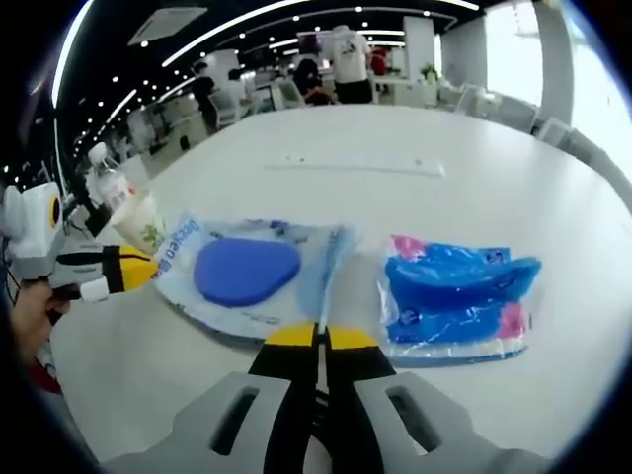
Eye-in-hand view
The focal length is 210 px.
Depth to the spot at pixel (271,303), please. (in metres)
0.144 m.

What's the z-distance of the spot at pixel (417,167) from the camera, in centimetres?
28.8 cm.

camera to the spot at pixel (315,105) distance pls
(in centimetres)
201.7 cm.

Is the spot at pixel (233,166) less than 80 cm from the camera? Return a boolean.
True

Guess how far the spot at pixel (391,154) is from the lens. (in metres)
0.329 m.

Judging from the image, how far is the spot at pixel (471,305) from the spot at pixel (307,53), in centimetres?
322.8 cm.

